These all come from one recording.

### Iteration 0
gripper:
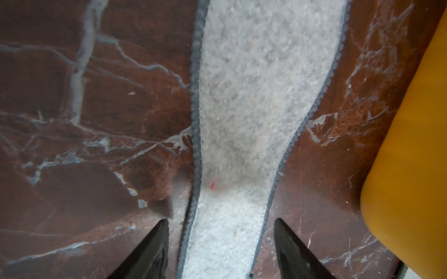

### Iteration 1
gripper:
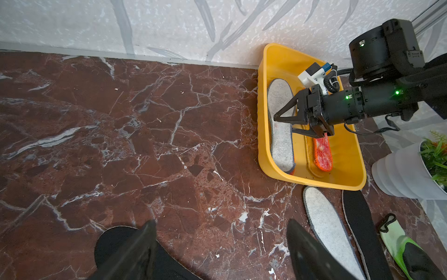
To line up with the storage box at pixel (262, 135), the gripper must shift right.

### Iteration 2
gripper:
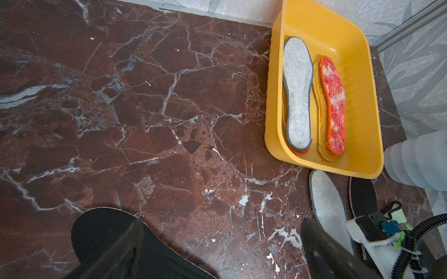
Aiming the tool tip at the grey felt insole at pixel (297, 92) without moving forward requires 15.9 centimeters right and 2.1 centimeters up.
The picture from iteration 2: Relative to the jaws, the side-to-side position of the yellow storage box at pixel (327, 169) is 17.4 centimeters right.
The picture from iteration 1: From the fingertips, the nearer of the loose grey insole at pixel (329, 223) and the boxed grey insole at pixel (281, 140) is the boxed grey insole.
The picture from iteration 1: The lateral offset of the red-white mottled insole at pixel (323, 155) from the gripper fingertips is 25.6 centimeters right.
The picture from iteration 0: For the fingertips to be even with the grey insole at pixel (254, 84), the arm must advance 2.8 centimeters.
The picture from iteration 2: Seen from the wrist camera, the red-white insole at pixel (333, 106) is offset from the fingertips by 25.9 centimeters right.
